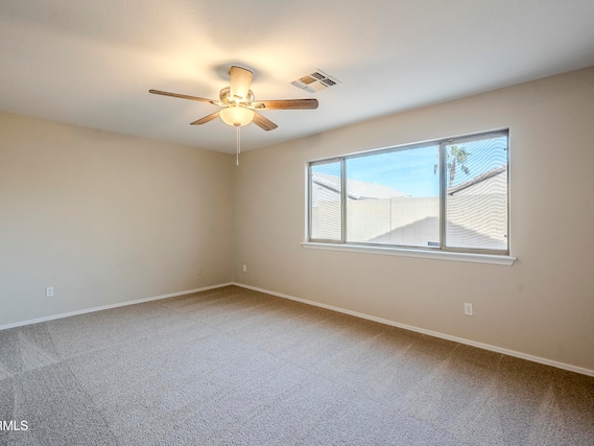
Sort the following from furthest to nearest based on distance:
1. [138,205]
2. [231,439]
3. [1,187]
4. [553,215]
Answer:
[138,205] → [1,187] → [553,215] → [231,439]

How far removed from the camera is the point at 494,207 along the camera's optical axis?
3.00 metres

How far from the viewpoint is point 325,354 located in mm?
2820

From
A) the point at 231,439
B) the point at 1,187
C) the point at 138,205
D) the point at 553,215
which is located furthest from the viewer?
the point at 138,205

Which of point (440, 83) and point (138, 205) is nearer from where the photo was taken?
point (440, 83)

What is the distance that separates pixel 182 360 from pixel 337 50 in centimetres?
294

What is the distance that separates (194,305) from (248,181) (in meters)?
2.39

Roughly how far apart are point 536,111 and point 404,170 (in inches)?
51.9

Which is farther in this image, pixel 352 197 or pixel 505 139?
pixel 352 197

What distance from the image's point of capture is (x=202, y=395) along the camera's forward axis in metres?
2.13

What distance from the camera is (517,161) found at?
281 centimetres

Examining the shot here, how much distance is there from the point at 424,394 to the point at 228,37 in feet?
9.67

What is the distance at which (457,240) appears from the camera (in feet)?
10.6

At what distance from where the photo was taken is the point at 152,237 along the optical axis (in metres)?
4.59

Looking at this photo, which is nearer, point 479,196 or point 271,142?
point 479,196

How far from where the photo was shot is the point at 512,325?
2.83 meters

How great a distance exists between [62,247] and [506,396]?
499 centimetres

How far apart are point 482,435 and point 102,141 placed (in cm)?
513

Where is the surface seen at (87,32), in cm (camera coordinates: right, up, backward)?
(-143, 130, -192)

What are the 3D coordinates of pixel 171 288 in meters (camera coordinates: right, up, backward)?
(-2.13, -1.11, -4.83)

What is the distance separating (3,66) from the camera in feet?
7.57

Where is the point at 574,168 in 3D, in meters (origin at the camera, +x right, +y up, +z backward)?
(2.36, 0.46, -2.55)

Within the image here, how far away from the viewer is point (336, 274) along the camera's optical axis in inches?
163
